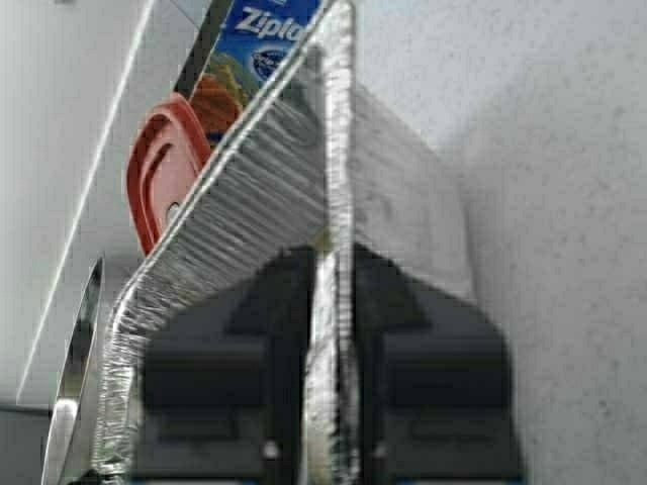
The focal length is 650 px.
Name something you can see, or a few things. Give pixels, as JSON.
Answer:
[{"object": "tray", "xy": [264, 171]}]

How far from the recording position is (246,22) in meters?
0.408

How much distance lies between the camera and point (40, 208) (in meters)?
0.593

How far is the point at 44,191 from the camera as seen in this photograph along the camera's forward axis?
572 millimetres

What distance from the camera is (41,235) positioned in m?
0.634
